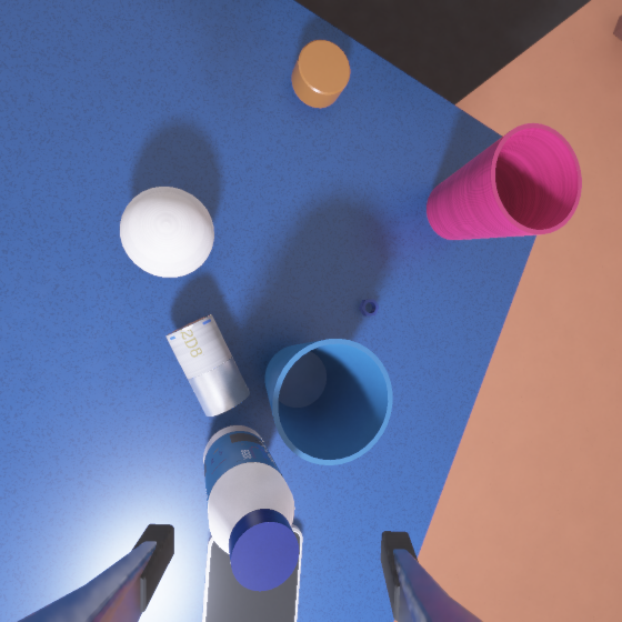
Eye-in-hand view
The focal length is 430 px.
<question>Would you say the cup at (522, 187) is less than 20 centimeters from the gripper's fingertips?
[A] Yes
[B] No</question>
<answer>B</answer>
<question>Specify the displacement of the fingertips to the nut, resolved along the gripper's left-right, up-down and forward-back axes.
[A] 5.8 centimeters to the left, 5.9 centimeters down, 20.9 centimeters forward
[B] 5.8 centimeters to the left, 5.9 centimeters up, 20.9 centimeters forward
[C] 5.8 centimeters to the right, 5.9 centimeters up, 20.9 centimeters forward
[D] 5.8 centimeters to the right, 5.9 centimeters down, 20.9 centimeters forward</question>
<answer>C</answer>
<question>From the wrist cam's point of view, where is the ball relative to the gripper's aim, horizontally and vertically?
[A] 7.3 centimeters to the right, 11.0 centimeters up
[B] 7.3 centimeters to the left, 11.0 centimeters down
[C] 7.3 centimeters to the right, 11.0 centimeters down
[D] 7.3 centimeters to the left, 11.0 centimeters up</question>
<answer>D</answer>
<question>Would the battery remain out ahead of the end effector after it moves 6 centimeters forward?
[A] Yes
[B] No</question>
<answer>A</answer>
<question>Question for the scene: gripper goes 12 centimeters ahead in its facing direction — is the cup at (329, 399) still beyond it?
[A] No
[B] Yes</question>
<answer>B</answer>
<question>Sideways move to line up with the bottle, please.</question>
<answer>1.9 centimeters to the left</answer>
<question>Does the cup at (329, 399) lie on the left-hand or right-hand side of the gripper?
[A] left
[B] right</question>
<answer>B</answer>
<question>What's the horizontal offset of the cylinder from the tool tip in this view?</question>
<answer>1.5 centimeters to the right</answer>
